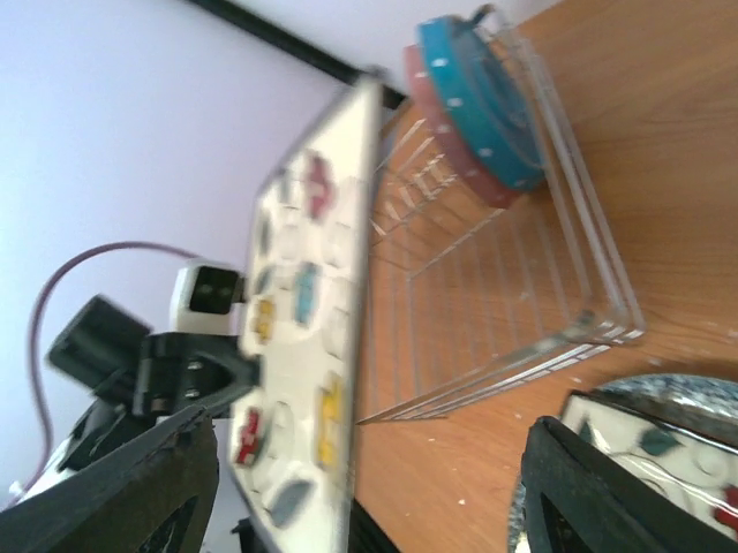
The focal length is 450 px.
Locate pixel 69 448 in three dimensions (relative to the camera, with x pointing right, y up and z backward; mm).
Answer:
(-279, -163, -416)

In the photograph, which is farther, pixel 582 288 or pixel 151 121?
pixel 151 121

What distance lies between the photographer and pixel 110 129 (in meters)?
0.732

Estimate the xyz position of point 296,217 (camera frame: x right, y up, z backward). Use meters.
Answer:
(-0.044, 0.035, -0.276)

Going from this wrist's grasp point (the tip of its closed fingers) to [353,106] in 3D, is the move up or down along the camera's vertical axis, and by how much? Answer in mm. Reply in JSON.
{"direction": "up", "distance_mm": 110}

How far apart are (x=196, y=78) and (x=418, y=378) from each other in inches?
24.87

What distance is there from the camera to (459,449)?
1.616 feet

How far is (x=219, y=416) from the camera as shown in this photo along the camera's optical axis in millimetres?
355

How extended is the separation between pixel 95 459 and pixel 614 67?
62.7 centimetres

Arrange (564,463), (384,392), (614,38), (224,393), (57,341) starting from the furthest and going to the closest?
(384,392), (614,38), (57,341), (224,393), (564,463)

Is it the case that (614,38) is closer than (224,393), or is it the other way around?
(224,393)

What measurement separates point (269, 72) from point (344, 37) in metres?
0.157

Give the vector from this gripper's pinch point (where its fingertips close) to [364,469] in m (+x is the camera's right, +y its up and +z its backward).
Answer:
(-0.007, -0.244, -0.541)

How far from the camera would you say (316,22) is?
0.762m

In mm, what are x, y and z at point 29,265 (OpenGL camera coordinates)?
(-529, 14, -695)

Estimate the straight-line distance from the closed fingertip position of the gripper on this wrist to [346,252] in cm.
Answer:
11.4

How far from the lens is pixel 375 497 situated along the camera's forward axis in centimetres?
59.7

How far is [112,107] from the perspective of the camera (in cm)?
73.1

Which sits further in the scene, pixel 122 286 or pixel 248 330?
pixel 122 286

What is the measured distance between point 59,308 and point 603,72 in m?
0.827

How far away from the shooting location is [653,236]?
1.224 feet

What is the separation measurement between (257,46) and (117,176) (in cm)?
34.5

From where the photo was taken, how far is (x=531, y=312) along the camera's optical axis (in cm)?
46.2

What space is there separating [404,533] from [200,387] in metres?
0.335

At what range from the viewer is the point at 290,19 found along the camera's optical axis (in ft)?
2.545

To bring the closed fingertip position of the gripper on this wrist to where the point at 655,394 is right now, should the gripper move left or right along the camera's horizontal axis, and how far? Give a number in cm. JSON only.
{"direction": "right", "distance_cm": 20.4}

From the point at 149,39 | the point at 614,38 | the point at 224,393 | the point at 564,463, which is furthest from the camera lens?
the point at 149,39
